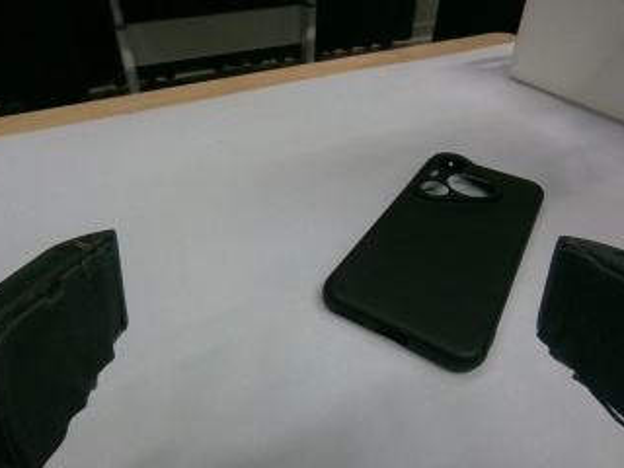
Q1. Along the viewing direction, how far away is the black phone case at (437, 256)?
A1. 0.22 meters

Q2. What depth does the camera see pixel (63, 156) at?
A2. 0.30 meters

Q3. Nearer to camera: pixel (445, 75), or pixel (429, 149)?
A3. Pixel (429, 149)

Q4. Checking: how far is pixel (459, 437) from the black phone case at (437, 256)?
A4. 0.09 meters

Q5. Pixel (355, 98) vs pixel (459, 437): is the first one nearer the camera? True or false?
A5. False

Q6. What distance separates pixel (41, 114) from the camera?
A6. 0.40 meters

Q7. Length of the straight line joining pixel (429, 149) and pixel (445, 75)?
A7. 0.18 meters

